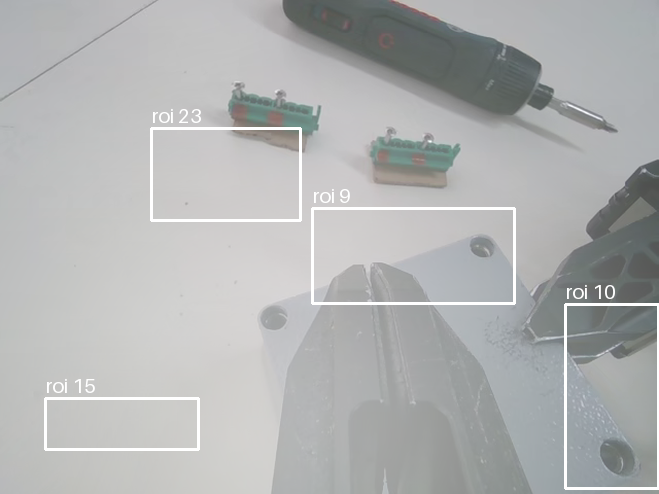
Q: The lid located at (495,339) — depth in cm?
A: Roughly 11 cm.
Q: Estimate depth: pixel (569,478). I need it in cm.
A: Roughly 10 cm.
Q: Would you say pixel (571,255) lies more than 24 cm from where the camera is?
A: No.
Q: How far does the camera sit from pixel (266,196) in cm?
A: Roughly 21 cm.
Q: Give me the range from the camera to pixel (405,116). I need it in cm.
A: Roughly 25 cm.
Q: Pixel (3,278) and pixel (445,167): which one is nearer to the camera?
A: Pixel (3,278).
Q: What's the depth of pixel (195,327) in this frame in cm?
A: Roughly 17 cm.
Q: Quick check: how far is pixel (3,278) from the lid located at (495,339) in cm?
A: Roughly 19 cm.
